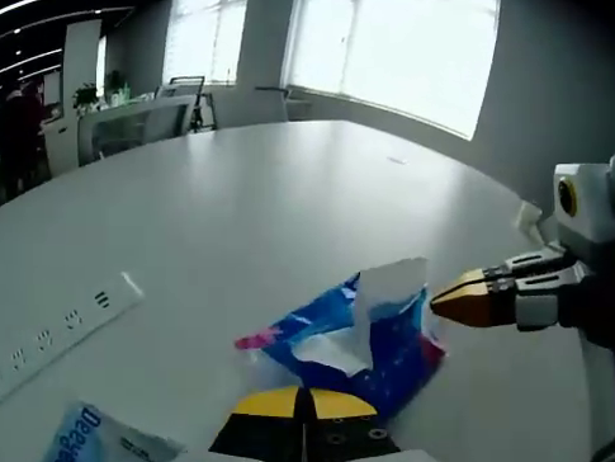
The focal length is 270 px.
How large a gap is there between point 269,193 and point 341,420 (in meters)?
0.436

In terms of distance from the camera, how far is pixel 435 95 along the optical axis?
158.1 cm

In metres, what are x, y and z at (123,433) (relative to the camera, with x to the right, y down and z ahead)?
(-0.144, 0.146, 0.123)

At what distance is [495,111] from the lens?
1.314 metres

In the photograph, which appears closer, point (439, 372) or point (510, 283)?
point (510, 283)

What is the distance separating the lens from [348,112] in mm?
2017

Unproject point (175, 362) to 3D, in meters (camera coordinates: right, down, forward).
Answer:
(-0.123, 0.116, 0.203)

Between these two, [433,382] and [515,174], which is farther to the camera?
[515,174]

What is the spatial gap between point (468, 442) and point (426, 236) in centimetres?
33.1

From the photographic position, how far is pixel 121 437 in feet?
0.392

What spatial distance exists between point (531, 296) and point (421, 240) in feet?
0.957

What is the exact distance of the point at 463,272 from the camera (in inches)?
14.02

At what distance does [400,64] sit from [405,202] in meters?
1.691

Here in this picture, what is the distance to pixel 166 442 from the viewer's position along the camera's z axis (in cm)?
12.9

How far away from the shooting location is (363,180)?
584 mm

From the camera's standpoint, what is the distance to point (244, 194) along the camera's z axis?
474 mm

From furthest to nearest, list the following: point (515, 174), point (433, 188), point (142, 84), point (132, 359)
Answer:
point (142, 84)
point (515, 174)
point (433, 188)
point (132, 359)

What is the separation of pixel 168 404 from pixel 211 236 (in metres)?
0.237

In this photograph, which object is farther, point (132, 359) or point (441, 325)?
point (441, 325)

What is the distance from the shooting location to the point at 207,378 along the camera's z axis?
196 mm

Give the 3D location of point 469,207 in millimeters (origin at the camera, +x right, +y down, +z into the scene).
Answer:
(397, -68, 576)

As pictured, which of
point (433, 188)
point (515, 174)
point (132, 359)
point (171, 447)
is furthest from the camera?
point (515, 174)

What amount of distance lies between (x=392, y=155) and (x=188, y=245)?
2.298 feet
